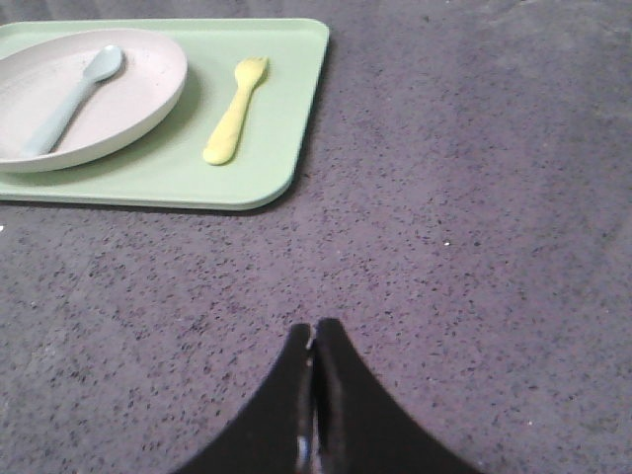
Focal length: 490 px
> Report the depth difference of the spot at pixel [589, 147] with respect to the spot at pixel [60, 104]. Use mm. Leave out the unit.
-67
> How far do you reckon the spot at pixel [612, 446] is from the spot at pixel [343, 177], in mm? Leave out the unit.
213
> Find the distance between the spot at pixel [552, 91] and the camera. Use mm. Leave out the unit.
390
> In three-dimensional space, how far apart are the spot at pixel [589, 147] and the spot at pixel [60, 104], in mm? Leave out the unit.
410
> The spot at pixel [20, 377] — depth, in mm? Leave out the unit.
253
